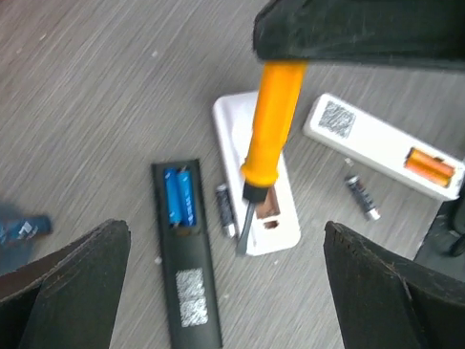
**Could a small leftward step, from the camera's view, help line the gripper up with the dark grey battery seen at (364, 200)? Return JSON.**
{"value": "no"}

**Someone directly in front of the camera, looking back at it, wants to face the dark grey battery seen at (364, 200). Should they turn right or left? Return JSON.**
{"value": "left"}

